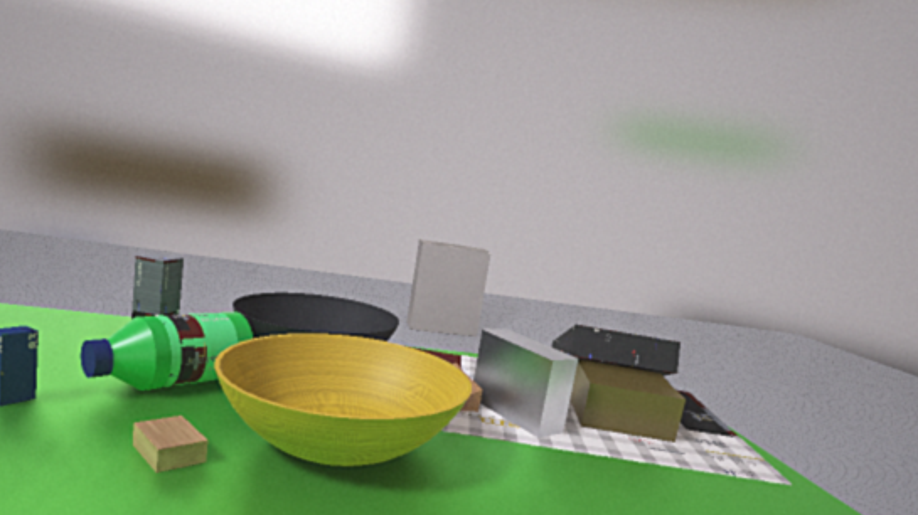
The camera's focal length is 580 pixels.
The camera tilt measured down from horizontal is 6°.
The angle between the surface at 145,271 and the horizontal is 90°.
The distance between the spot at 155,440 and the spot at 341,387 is 166 millimetres.
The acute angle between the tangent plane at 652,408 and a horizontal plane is 90°.
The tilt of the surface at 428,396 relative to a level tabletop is 53°.
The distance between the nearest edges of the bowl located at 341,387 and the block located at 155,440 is 25 millimetres.
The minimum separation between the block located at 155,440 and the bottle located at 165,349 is 73 millimetres.
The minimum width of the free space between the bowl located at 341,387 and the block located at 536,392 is 75 millimetres.
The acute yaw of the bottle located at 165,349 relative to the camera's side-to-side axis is 50°.
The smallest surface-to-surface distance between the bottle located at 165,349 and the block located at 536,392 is 214 millimetres.
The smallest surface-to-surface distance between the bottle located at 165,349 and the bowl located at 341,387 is 46 millimetres.
